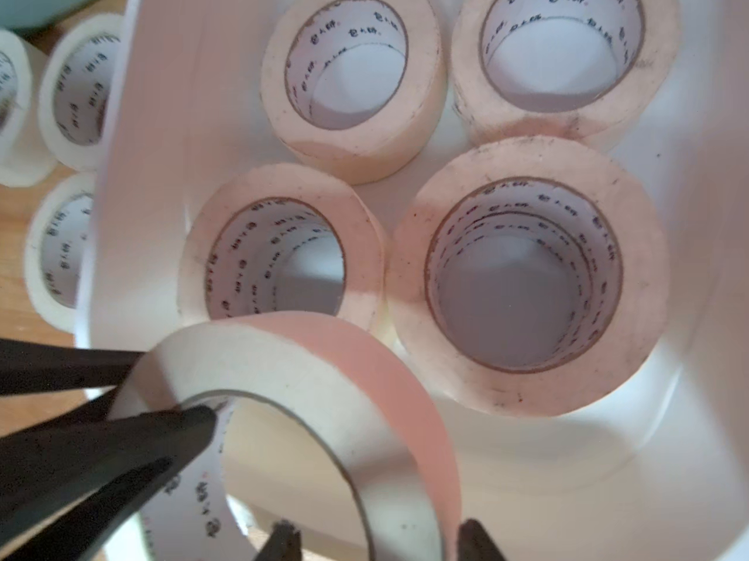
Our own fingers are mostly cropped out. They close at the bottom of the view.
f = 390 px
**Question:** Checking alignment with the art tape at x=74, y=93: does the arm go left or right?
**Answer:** left

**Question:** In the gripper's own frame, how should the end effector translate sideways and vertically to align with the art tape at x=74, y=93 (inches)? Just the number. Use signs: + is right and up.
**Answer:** -9.9, 4.0

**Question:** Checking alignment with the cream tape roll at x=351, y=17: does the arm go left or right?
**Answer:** left

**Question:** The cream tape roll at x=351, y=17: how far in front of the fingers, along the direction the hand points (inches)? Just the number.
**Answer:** 9.9

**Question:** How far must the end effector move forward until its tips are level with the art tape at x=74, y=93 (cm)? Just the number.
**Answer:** 30.1

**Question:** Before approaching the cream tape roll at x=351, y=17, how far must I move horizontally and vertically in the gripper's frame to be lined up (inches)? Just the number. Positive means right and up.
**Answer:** -0.8, 5.5

